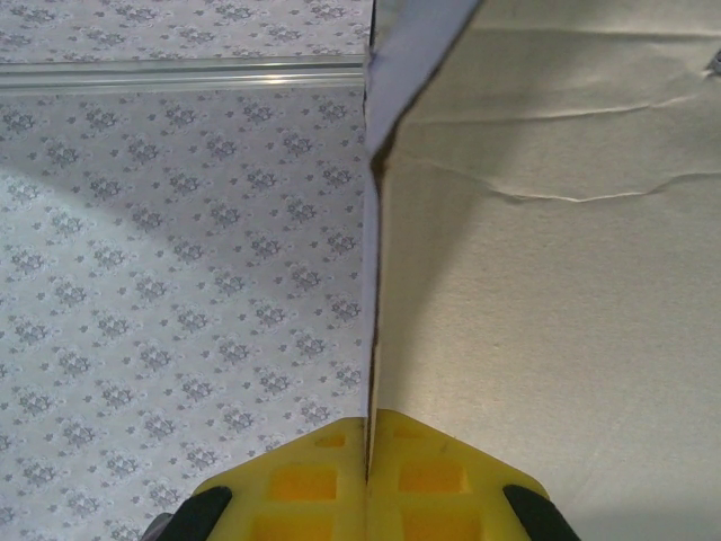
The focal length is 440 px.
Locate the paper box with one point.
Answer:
(541, 317)

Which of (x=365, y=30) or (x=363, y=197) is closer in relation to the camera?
(x=365, y=30)

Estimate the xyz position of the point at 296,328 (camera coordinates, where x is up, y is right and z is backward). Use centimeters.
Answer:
(-9.9, -11.2, -75.6)

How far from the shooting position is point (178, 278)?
2.435ft

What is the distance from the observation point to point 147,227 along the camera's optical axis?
74.1 cm

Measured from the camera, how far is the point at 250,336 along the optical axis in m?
0.75

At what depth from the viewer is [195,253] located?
2.449 ft

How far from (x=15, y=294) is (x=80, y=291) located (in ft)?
0.34

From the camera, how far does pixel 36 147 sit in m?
0.73

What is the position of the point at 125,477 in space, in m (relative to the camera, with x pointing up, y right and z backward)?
(-0.342, -0.393, -0.723)

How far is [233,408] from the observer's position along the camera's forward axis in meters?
0.74

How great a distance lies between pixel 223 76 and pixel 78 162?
28.5 cm

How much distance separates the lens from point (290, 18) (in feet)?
2.07

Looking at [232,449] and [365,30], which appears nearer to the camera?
[365,30]

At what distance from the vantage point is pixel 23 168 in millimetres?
725

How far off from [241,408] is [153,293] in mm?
244

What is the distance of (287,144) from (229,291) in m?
0.27
